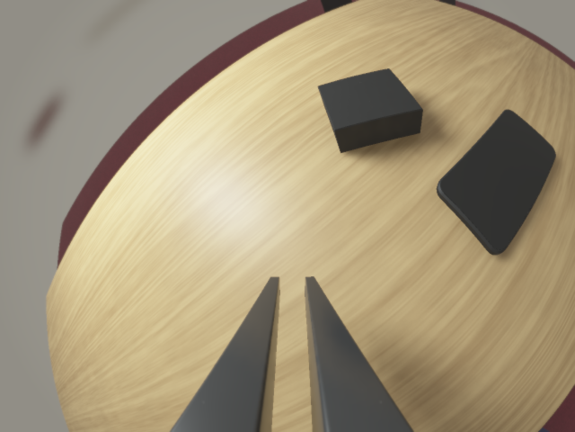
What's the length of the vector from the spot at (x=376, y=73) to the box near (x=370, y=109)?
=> ~0.055 m.
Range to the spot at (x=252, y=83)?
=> ~0.286 m.
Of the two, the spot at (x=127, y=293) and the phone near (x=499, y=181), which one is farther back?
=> The spot at (x=127, y=293).
